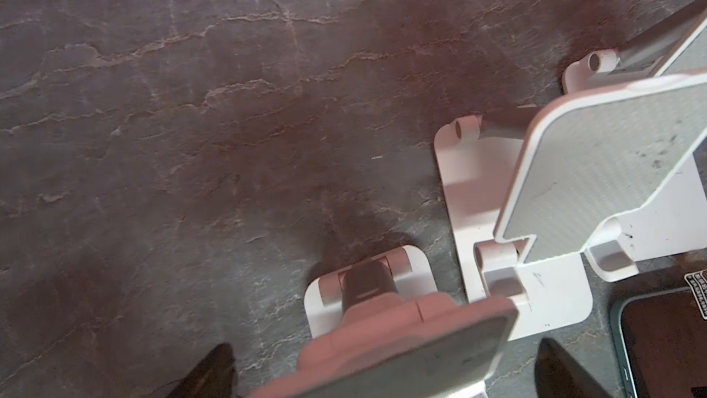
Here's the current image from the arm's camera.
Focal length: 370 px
<question>pointing at the smaller phone @ x=696, y=396: required horizontal and vertical move
Reply in plain English.</question>
<answer>You point straight at the smaller phone @ x=696, y=396 after moving 0.161 m right and 0.104 m down.</answer>
<question>How much should the claw move across and up or down to aim at the white phone stand @ x=409, y=332? Reply in plain English.</question>
<answer>In the plane normal to the approach direction, the tool must move to align with the white phone stand @ x=409, y=332 by 0.006 m right and 0.019 m up.</answer>
<question>Find the depth of the white phone stand @ x=409, y=332. Reply in plain English.</question>
<answer>Along the camera's viewing axis, the white phone stand @ x=409, y=332 is 0.080 m out.</answer>
